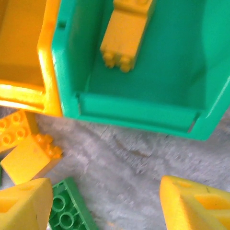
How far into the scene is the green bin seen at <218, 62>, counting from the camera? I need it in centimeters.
12.8 centimeters

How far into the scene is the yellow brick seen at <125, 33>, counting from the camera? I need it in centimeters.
16.2 centimeters

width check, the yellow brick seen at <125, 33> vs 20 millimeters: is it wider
yes

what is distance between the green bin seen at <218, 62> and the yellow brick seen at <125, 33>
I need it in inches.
3.1 inches

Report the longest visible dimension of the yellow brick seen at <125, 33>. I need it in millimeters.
49 millimeters

